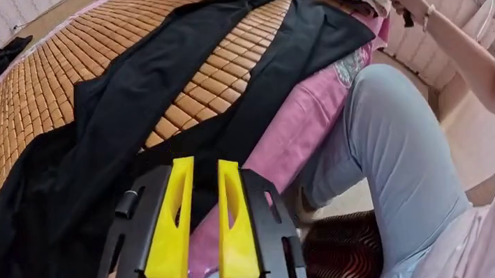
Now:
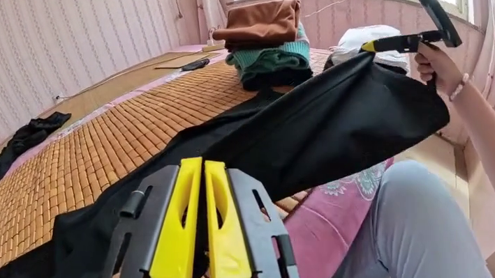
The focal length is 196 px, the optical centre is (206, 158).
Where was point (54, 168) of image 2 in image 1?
[21, 84]
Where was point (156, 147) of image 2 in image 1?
[129, 40]
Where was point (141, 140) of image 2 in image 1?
[112, 37]
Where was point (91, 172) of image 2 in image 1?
[61, 74]
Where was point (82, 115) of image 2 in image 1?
[45, 33]
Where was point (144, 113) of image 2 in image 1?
[113, 14]
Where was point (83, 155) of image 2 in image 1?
[50, 64]
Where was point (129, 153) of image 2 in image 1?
[100, 50]
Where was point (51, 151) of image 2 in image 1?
[16, 72]
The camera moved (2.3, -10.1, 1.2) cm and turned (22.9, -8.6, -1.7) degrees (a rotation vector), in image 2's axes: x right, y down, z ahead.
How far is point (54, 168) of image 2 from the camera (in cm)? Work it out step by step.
In image 1: (21, 84)
Lens distortion: too large to triangulate
Estimated depth ~ 68.8 cm
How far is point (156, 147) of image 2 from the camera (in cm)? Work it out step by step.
In image 1: (129, 40)
Lens distortion: too large to triangulate
Estimated depth ~ 63.0 cm
